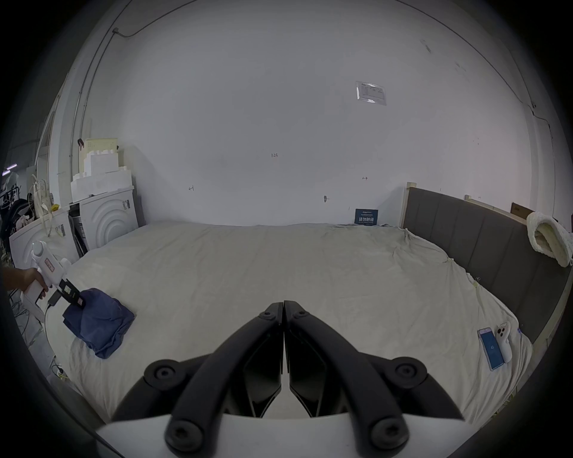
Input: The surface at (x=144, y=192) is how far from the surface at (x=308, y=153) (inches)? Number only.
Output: 57.0
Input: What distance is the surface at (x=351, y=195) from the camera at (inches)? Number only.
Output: 43.0
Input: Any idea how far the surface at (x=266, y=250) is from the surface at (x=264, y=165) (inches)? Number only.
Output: 23.5
